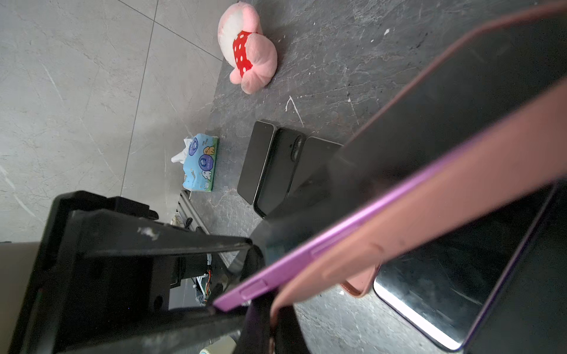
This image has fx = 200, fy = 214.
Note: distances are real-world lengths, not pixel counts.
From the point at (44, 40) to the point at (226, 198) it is 51.8 centimeters.
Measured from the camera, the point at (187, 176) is 52.4 centimeters away.
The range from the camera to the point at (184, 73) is 60.9 centimeters.
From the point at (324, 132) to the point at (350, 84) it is 6.6 centimeters.
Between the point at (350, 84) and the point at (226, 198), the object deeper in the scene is the point at (226, 198).
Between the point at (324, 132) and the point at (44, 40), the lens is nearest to the point at (324, 132).
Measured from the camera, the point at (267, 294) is 8.1 centimeters away.
